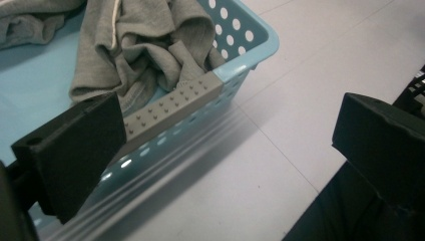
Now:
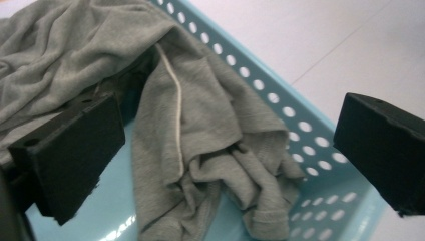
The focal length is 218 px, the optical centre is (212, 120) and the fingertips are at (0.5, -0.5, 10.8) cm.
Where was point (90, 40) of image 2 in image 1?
out of view
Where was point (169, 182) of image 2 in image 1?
[98, 43]
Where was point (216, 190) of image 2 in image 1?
[151, 81]
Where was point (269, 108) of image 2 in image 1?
[196, 1]
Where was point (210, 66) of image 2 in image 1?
out of view
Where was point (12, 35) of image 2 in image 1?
out of view
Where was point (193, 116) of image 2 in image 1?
[132, 8]
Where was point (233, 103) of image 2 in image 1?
[170, 4]
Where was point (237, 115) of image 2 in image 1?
[172, 12]
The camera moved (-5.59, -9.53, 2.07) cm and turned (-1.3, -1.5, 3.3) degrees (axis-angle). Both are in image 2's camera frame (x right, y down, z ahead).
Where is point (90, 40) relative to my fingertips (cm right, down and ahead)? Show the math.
Same point in image 1: out of view, so can't triangulate
Estimated depth ~ 17.3 cm
Right of the camera = (x - centre x) * depth / focal length = (90 - 212) * 17.3 / 218 = -9.7 cm
Down from the camera = (y - centre y) * depth / focal length = (40 - 120) * 17.3 / 218 = -6.3 cm
From the fingertips = (right, down, depth) - fingertips = (-9.7, -6.3, 17.3) - (0.5, -0.5, 10.8) = (-10.2, -5.8, 6.5) cm
Is that point where the fingertips would close? no
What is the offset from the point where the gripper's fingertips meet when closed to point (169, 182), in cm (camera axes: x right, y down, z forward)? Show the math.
Same point in image 1: (98, 43)
Lens distortion: small
Corrected for the turn = (98, 43) rotated by (1.3, 1.5, -3.3) degrees = (100, 45)
Shift in y = 45 - 182 = -137 px
Pixels from centre = 45 - 120 = -75 px
Depth = (focal length * move down - pixels from centre * move ahead) / shift = (218 * (-9.53) - (-75) * 2.07) / (-137) = (-2077.54 - (-155.25)) / (-137) = -1922.29 / (-137) = 14.0 cm
Right of the camera = (x - centre x) * depth / focal length = (169 - 212) * 14.0 / 218 = -2.8 cm
Down from the camera = (y - centre y) * depth / focal length = (182 - 120) * 14.0 / 218 = 4.0 cm
From the fingertips = (right, down, depth) - fingertips = (-2.8, 4.0, 14.0) - (0.5, -0.5, 10.8) = (-3.3, 4.5, 3.2) cm
Is that point where the fingertips would close? no
